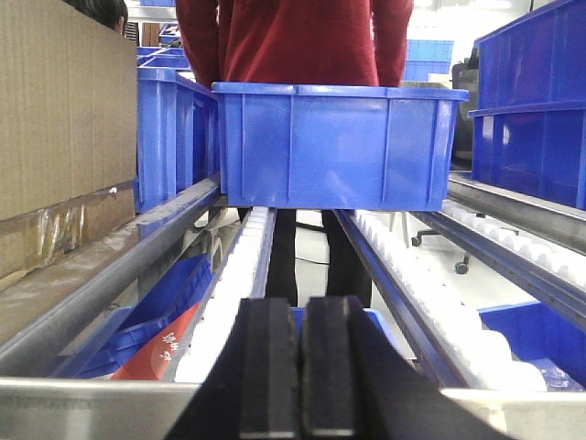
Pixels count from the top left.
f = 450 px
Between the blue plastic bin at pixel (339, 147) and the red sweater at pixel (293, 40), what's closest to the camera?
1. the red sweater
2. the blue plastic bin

2

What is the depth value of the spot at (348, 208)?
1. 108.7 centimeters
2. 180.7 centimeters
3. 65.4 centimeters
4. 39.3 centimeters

3

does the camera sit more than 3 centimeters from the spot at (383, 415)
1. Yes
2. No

1

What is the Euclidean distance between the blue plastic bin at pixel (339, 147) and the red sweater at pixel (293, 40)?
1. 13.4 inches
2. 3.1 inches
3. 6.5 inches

1

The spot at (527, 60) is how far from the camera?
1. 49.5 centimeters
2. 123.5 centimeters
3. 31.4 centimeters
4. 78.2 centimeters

4

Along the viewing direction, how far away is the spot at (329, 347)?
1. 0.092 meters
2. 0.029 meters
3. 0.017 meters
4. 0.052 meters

1

